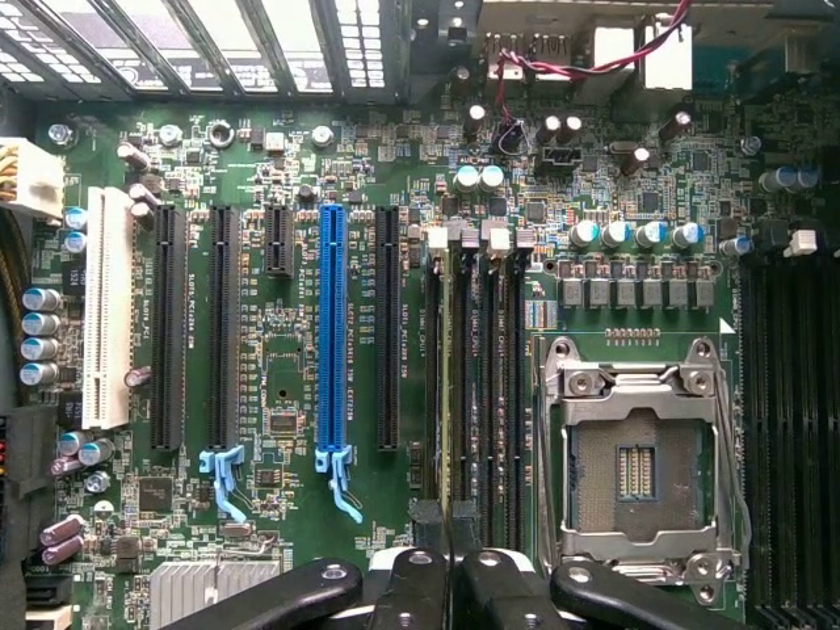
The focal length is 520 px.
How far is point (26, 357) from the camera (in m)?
0.186
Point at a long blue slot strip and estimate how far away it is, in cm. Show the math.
Pixel: (334, 456)
Edges: (323, 205), (339, 508)
Size in the image = √((339 − 323)² + (508 − 205)²) = 303 px
Physical size ≈ 11.0 cm
Distance from the camera = focal length × physical size / size in the image = 520 × 11.0 / 303 = 18.9 cm
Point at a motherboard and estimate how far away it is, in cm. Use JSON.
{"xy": [331, 320], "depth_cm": 19.4}
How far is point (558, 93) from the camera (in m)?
0.201
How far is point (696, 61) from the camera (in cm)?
19.9
